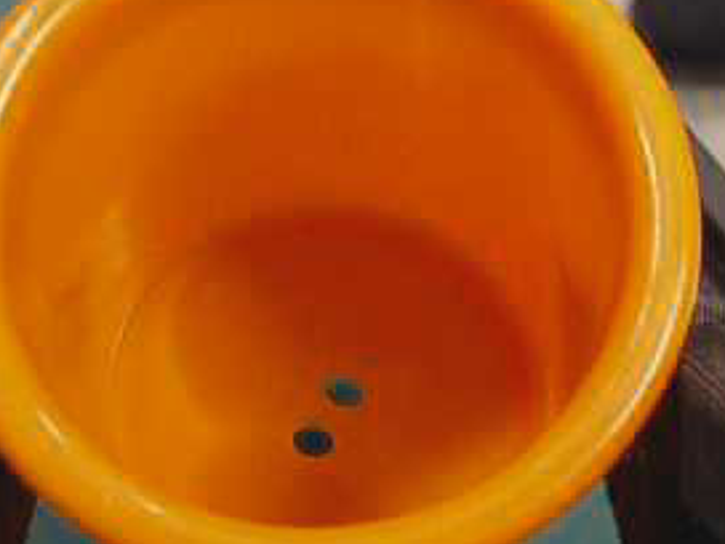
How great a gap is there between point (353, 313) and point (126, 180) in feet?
0.089

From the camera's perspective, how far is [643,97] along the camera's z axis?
12.8 cm

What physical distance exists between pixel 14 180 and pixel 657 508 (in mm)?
57

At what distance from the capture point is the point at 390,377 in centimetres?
16.6

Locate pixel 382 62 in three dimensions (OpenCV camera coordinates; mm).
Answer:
(2, -19, 150)

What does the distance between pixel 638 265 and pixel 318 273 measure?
4.9 centimetres

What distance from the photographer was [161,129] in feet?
0.499

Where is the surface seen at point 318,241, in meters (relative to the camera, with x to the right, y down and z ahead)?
(-0.004, -0.003, 0.165)

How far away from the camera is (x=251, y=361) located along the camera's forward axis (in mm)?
165

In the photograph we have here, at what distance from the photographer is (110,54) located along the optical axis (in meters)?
0.141

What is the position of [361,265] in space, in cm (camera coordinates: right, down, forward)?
(0.0, -0.1, 16.5)

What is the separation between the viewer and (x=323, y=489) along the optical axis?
16.4cm

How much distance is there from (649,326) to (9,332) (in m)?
0.046

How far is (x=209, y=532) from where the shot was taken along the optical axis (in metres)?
0.112

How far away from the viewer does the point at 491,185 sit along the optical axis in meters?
0.155

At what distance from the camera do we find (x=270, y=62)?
0.151m
